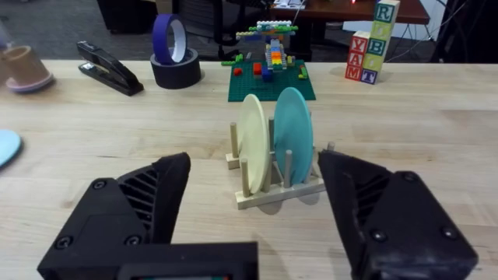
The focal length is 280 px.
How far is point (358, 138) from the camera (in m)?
0.43
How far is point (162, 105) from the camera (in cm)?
51.4
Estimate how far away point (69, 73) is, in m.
0.62
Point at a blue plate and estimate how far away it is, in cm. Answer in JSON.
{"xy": [292, 128], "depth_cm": 33.1}
